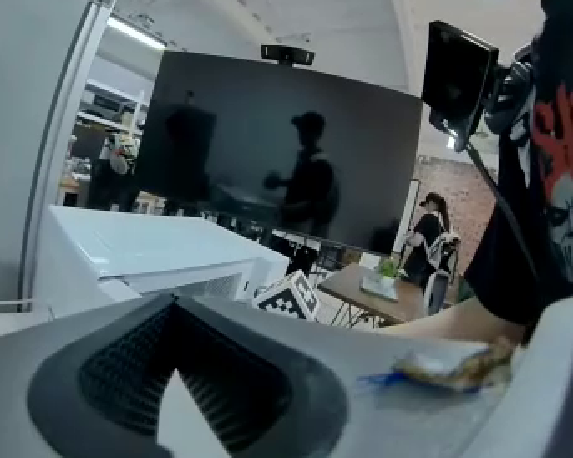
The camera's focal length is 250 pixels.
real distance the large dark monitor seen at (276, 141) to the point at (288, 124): 0.087 m
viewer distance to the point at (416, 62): 2.312 m
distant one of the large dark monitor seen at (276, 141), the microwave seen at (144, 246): The large dark monitor
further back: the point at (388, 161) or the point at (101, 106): The point at (101, 106)
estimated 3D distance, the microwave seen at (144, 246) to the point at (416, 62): 3.062 m
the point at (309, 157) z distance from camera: 1.050 m
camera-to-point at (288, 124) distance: 1.018 m
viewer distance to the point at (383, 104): 1.034 m
